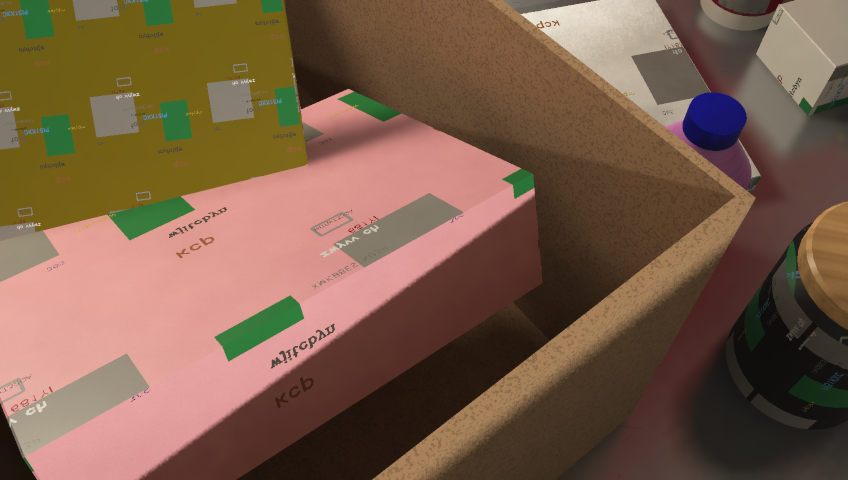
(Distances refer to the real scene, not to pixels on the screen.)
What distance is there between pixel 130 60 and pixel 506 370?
0.276 metres

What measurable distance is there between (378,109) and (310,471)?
0.209 metres

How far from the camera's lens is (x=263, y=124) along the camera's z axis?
0.373 meters

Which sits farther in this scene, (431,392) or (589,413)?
(431,392)

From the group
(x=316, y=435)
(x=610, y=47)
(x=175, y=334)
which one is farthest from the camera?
(x=610, y=47)

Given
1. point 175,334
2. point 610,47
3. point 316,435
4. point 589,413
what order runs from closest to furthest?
point 175,334 → point 589,413 → point 316,435 → point 610,47

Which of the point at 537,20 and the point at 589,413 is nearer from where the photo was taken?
the point at 589,413

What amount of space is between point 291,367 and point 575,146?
160 millimetres

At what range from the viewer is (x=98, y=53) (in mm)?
361

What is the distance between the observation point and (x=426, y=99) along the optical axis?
452 mm

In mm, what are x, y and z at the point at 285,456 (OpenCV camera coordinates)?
(-80, 126, 459)

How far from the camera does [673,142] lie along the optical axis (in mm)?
303

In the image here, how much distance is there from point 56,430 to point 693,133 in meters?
0.330

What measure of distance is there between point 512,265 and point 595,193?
0.171ft

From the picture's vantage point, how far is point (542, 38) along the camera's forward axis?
0.335 metres

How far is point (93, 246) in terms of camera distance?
34.5 cm

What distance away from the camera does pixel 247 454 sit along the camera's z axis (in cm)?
30.2

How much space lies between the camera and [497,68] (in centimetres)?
37.3

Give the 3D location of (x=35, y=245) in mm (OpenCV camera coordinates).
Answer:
(-174, 2, 354)

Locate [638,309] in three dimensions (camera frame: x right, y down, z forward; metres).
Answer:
(0.078, 0.025, 0.288)

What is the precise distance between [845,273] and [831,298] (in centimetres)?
1.6

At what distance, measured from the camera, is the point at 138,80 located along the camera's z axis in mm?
364

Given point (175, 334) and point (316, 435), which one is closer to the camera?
point (175, 334)
